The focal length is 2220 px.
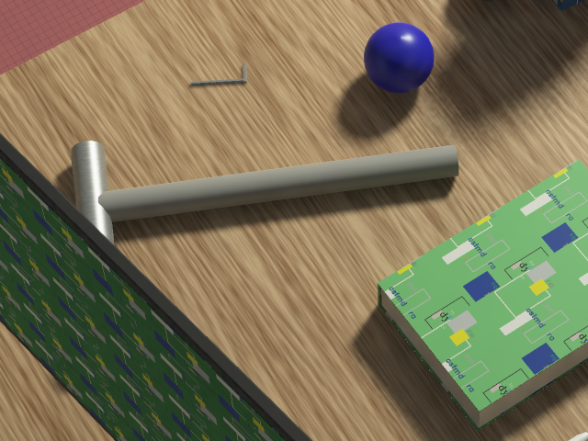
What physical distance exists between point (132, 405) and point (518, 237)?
0.41m

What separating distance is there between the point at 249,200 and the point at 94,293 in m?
0.46

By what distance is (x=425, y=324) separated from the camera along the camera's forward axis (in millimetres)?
1658

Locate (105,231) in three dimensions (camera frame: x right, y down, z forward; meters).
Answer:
(-0.147, 0.008, 1.723)

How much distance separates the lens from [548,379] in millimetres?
1662

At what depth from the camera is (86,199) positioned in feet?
5.69

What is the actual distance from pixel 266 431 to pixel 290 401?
481 millimetres

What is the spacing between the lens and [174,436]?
1.37m

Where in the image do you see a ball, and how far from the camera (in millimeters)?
(399,57), 1758 millimeters

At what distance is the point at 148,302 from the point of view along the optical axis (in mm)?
1216

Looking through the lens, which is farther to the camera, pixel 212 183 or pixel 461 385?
pixel 212 183

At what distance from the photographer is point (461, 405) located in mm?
1661

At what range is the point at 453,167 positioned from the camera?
174.3cm

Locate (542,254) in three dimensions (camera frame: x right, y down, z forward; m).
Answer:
(0.188, 0.026, 1.683)

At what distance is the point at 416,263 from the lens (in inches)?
66.32

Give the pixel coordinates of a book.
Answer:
(502, 299)

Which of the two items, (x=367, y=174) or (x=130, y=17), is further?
(x=130, y=17)

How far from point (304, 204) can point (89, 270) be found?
0.50 meters

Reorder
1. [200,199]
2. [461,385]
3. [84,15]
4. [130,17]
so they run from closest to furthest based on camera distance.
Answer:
1. [461,385]
2. [200,199]
3. [130,17]
4. [84,15]
